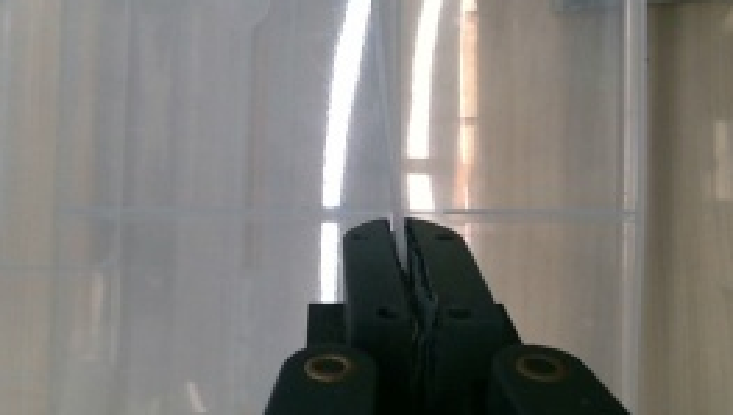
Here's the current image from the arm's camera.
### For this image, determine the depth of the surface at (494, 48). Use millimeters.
296 millimeters

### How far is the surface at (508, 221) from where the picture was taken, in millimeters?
290 millimeters

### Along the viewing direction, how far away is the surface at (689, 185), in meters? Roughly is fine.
0.27 meters

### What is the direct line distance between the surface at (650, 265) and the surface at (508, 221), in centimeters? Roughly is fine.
6 centimeters

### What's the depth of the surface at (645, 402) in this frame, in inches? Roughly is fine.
11 inches

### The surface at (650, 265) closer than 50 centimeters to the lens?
Yep

